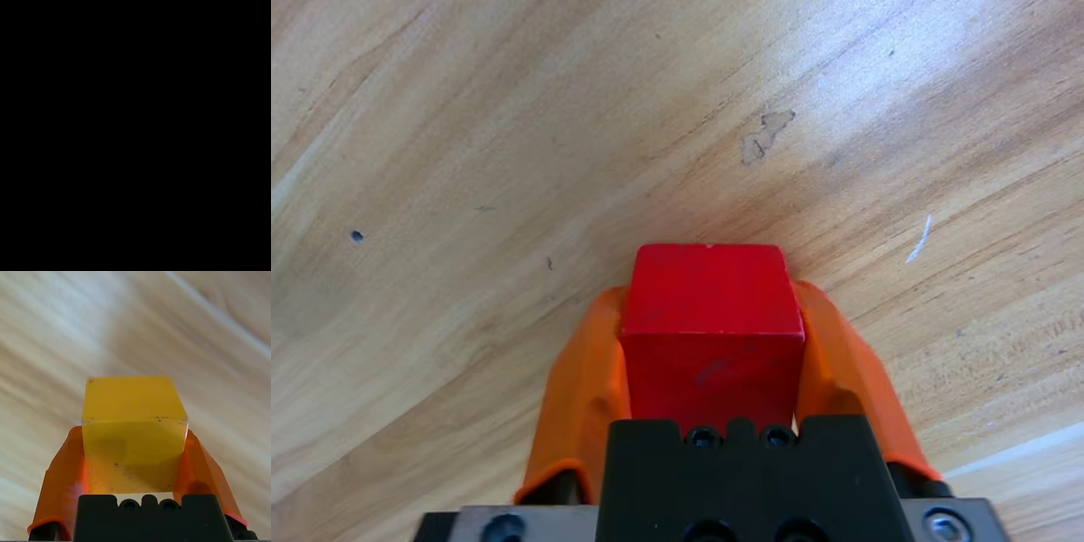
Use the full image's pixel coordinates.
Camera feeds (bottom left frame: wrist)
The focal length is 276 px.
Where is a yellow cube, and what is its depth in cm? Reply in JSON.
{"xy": [134, 428], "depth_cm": 11.1}
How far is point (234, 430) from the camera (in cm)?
19.5
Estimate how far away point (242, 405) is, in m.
0.18
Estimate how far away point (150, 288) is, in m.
0.15
